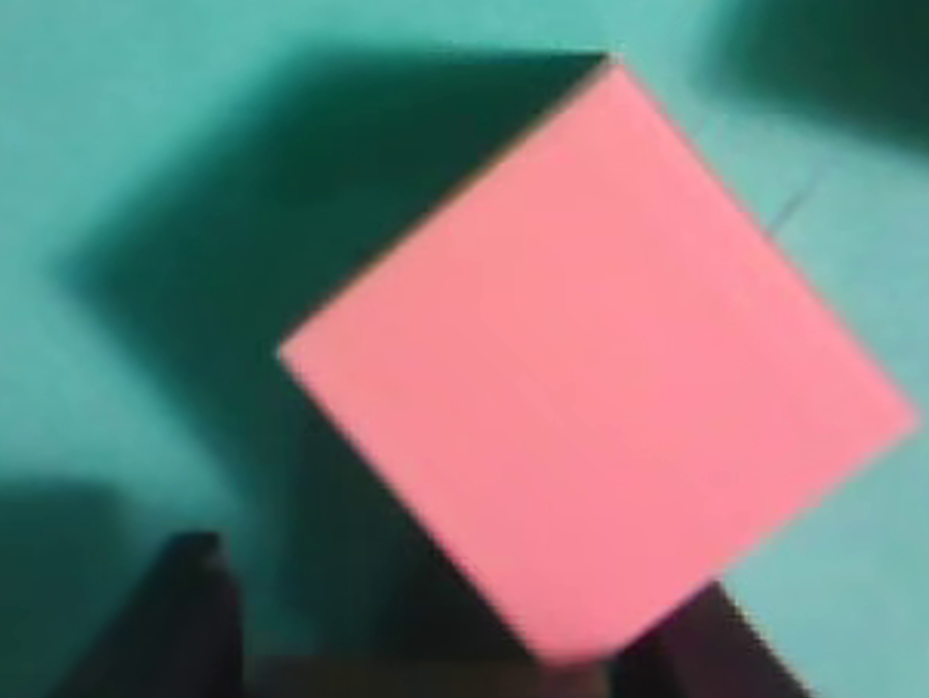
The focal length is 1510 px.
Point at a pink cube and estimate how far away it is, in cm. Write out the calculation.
Pixel: (601, 385)
Edge pixels: (445, 203), (740, 554)
Apparent size = √((740 - 445)² + (554 - 203)²) = 459 px
Physical size ≈ 3.0 cm
Distance = focal length · physical size / apparent size = 1510 · 3.0 / 459 = 9.9 cm
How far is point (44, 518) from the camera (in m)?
0.137
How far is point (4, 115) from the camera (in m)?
0.133
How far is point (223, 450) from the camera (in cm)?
13.4
